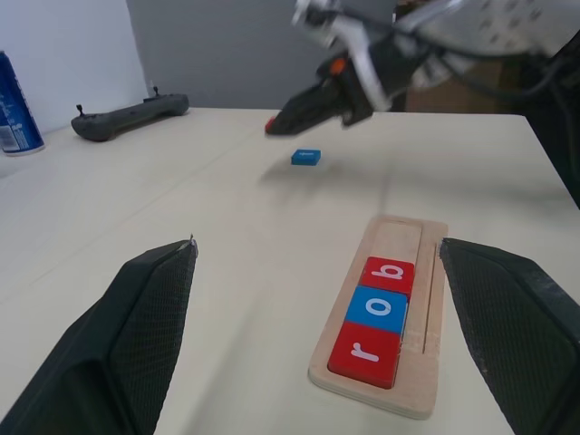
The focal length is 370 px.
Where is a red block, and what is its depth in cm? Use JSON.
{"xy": [365, 352], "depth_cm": 17.7}
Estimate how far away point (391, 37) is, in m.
0.29
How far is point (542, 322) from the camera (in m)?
0.07
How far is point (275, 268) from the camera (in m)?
0.26
